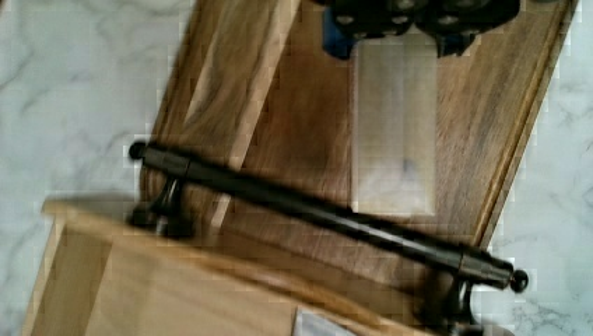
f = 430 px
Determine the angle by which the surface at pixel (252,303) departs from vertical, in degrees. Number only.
89
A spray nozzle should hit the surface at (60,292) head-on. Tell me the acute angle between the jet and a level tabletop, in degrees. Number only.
2
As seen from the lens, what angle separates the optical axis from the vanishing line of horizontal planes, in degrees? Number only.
84
